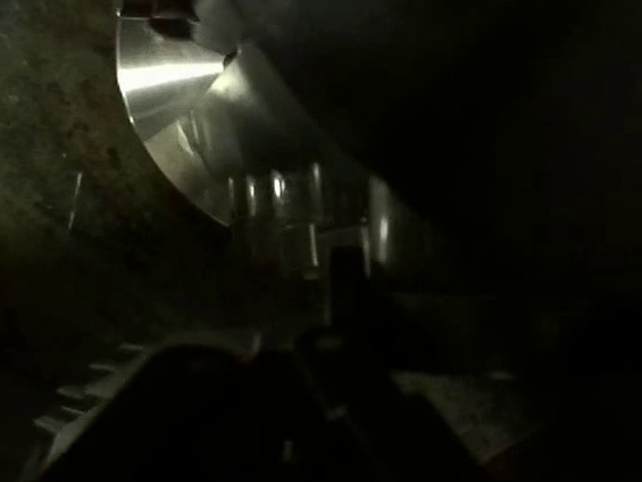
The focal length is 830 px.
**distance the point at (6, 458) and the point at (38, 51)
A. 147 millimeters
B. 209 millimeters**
B.

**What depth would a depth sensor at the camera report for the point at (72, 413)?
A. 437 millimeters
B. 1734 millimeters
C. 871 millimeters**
A.

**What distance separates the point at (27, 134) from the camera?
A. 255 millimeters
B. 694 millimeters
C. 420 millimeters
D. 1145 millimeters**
C.

